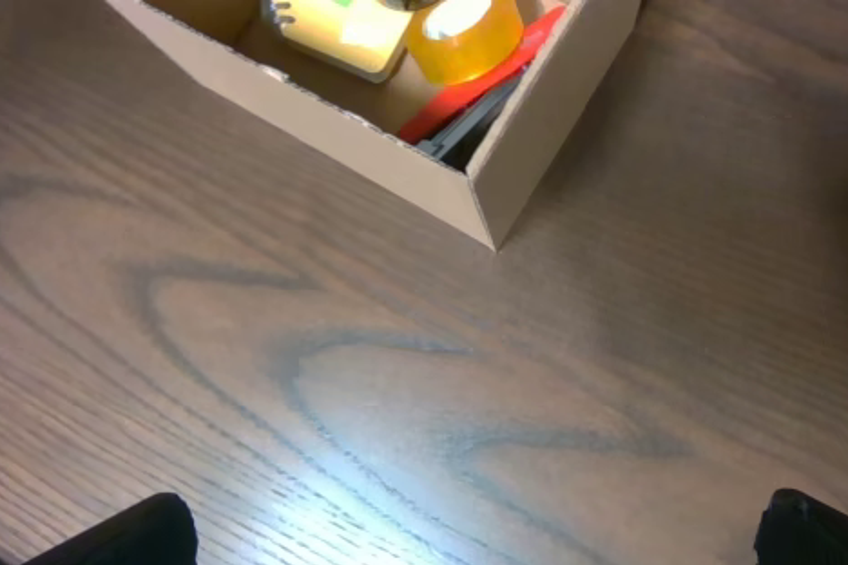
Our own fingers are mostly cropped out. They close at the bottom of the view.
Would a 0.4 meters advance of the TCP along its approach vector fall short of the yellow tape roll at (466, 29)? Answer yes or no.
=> no
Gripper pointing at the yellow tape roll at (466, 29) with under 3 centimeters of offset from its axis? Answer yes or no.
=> no
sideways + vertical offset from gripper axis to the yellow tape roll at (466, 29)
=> 0.002 meters left and 0.082 meters up
